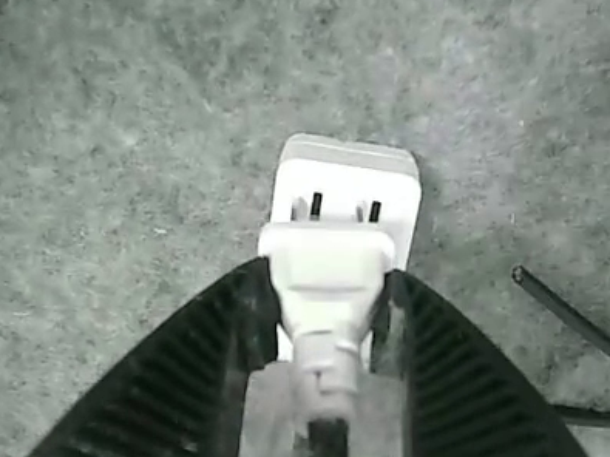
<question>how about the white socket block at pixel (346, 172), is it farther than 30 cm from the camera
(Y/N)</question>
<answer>N.</answer>
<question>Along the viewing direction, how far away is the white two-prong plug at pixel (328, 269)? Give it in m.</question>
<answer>About 0.128 m.</answer>
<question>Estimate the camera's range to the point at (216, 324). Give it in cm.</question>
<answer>About 11.2 cm.</answer>
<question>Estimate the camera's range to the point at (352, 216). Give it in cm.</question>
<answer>About 14.0 cm.</answer>
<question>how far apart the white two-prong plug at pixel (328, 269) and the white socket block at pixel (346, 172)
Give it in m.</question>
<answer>About 0.020 m.</answer>
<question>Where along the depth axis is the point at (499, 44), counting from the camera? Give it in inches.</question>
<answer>About 5.2 in.</answer>
